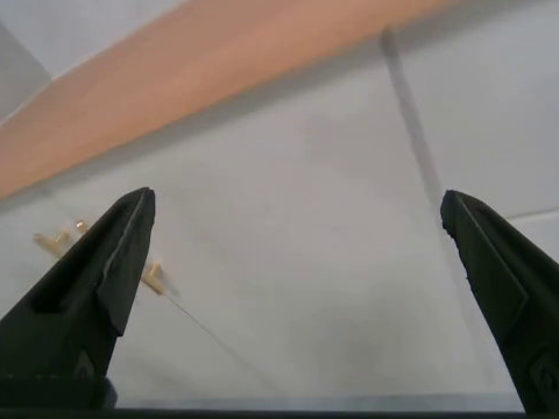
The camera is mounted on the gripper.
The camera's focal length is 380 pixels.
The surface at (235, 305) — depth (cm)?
52.5 cm
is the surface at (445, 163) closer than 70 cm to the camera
Yes
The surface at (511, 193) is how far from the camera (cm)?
32.6 cm
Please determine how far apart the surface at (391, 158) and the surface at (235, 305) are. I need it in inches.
12.2 in
